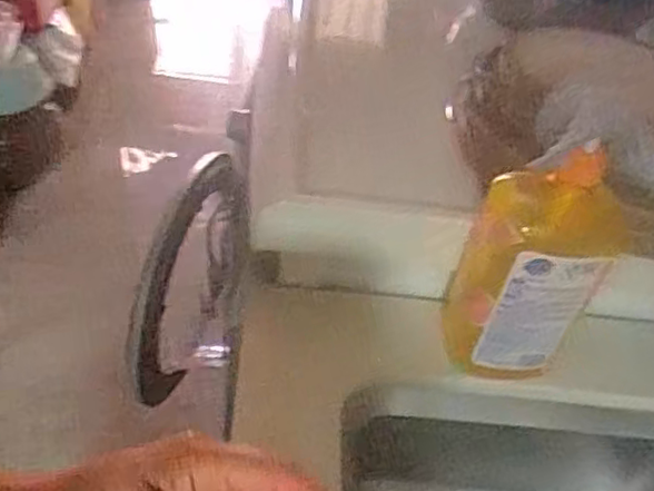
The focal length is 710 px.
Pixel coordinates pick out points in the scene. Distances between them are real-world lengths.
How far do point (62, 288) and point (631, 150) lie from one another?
61.13 inches

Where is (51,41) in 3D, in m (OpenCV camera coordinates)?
(-0.752, -0.557, 1.906)

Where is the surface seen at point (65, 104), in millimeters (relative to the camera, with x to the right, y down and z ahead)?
(-744, -401, 1982)

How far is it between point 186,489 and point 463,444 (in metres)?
0.489

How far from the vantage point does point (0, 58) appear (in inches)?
67.19

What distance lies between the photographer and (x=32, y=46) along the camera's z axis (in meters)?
1.831

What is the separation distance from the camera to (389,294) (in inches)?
30.29

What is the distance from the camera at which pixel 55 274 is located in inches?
70.93

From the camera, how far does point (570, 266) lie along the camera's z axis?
1.953 feet

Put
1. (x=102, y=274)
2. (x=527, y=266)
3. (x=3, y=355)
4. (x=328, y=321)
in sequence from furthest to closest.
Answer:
1. (x=102, y=274)
2. (x=3, y=355)
3. (x=328, y=321)
4. (x=527, y=266)

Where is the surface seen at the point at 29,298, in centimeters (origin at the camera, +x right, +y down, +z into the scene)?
(-74.6, 13.4, 174.5)

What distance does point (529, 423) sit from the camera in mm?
726

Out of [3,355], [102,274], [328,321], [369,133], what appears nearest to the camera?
[328,321]

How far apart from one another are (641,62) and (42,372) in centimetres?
142.8

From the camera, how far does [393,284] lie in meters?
0.754

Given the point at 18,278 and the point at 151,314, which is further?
the point at 18,278

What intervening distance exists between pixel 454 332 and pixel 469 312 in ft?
0.162

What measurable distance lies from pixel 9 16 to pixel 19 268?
2.119ft

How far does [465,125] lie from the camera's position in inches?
30.29

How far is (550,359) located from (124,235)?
1.470m

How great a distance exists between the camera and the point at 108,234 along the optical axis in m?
1.935

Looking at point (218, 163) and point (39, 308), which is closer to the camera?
point (218, 163)
